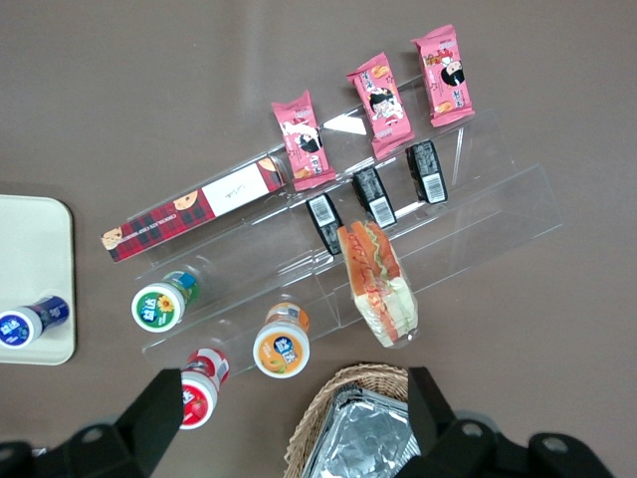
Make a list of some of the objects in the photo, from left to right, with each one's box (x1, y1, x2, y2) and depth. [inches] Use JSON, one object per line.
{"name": "white tray", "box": [0, 194, 76, 365], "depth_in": 23.1}
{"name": "white bottle blue label", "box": [0, 315, 31, 347], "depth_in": 20.4}
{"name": "white bottle blue label", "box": [26, 296, 70, 332], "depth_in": 22.4}
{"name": "red plaid cookie box", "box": [102, 157, 285, 262], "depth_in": 18.5}
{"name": "white bottle green label", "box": [136, 292, 175, 329], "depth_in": 16.9}
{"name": "clear acrylic display stand", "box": [137, 79, 561, 375], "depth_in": 23.3}
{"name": "white bottle green label", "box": [162, 271, 199, 304], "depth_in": 18.9}
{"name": "white bottle orange label", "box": [259, 333, 307, 375], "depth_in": 14.7}
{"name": "white bottle orange label", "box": [266, 302, 310, 333], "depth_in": 16.7}
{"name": "pink snack packet", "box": [272, 91, 335, 191], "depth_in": 20.3}
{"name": "wicker basket", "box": [284, 363, 407, 478], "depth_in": 23.0}
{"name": "silver foil package", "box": [302, 385, 420, 478], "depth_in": 23.0}
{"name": "packaged sandwich", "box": [338, 221, 418, 348], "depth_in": 13.5}
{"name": "pink snack packet", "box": [347, 53, 414, 158], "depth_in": 19.6}
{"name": "small black box", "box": [406, 140, 448, 204], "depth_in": 17.2}
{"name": "pink snack packet", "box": [412, 25, 475, 126], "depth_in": 19.8}

